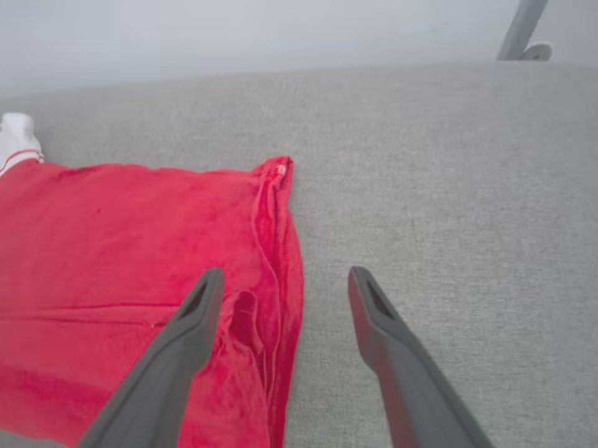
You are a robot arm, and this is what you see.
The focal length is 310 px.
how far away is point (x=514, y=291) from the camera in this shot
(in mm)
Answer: 207 mm, roughly.
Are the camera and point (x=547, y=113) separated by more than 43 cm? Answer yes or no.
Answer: no
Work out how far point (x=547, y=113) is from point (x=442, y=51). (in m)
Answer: Around 0.260 m, point to point.
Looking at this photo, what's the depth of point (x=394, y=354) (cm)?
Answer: 7.4 cm.
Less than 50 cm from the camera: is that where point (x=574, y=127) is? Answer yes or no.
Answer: yes
